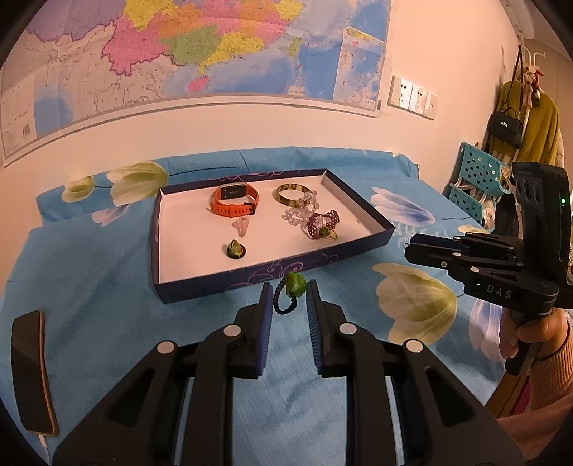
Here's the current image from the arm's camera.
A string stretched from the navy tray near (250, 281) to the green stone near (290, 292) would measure 10 cm.
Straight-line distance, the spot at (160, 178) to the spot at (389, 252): 40 cm.
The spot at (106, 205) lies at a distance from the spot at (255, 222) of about 29 cm.
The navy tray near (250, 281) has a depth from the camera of 21 cm.
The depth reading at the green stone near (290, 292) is 12 cm.
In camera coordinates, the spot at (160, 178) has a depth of 35 cm.
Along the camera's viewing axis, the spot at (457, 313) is 20 cm out.
